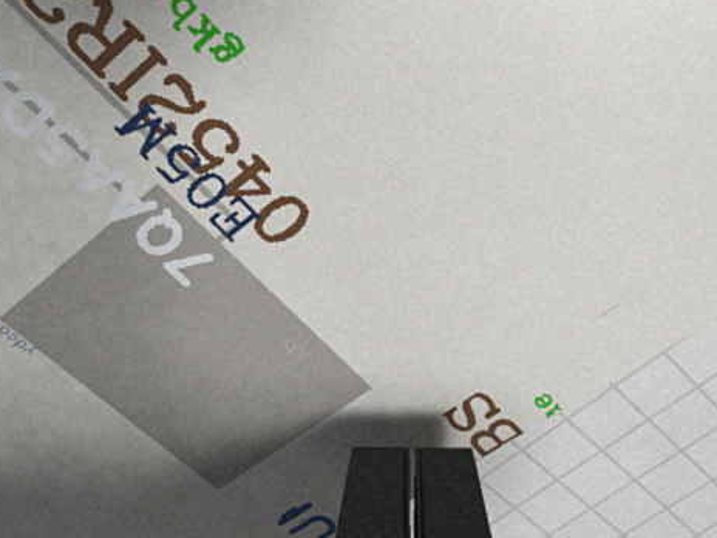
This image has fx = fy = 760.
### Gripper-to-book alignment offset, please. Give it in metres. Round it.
left: 0.01 meters, up: 0.05 meters

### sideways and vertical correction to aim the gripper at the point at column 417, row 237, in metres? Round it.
right: 0.00 meters, up: 0.05 meters

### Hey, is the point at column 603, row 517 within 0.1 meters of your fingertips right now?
yes

